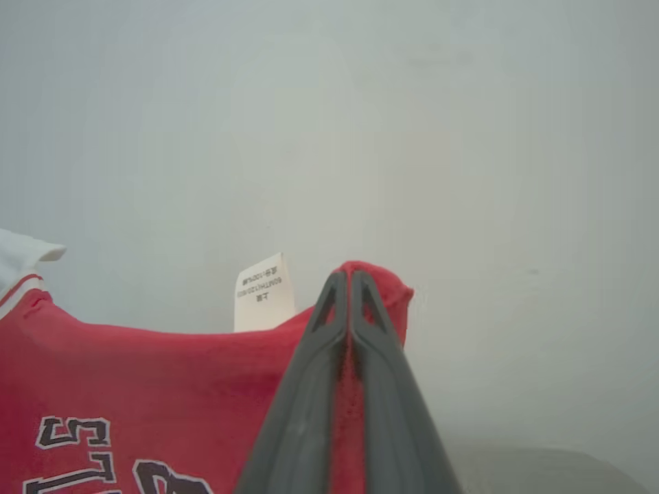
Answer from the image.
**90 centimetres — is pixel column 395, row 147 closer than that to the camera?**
Yep.

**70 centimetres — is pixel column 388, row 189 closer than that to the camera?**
Yep.

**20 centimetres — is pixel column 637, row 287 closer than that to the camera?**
Nope.

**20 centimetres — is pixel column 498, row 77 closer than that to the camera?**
Nope.

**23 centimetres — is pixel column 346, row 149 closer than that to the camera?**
Nope.

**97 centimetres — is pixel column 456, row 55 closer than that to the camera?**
Yep.

